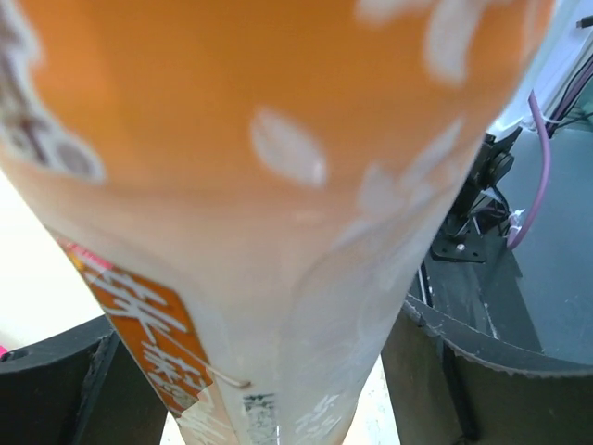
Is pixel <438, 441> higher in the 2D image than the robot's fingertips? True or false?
false

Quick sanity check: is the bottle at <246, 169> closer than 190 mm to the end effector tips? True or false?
true

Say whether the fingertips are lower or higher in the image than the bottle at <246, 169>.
lower

